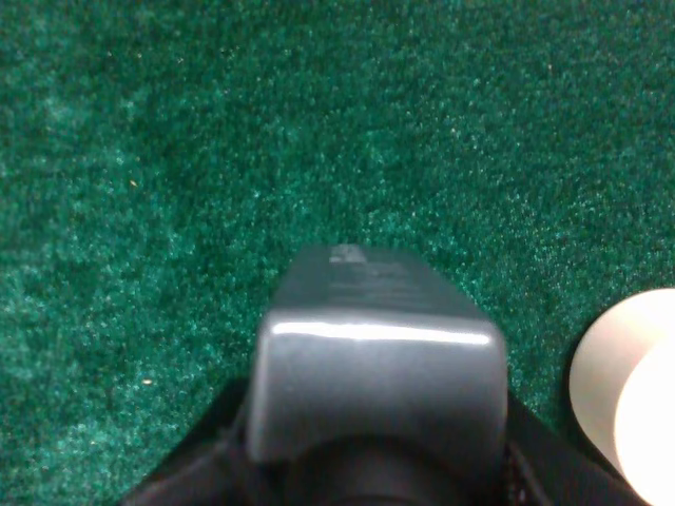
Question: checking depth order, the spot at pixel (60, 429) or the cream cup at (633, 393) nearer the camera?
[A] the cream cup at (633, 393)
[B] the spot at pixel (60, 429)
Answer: [A] the cream cup at (633, 393)

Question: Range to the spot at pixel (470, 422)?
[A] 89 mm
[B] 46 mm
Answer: [A] 89 mm

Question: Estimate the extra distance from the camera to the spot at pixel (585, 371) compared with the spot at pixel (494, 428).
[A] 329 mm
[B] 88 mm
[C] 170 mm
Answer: [B] 88 mm

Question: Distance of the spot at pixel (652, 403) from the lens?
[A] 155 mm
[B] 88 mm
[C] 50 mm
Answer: [A] 155 mm

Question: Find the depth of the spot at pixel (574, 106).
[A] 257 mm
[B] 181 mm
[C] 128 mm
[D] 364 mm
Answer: [B] 181 mm

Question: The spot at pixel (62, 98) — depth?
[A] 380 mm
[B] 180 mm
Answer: [B] 180 mm

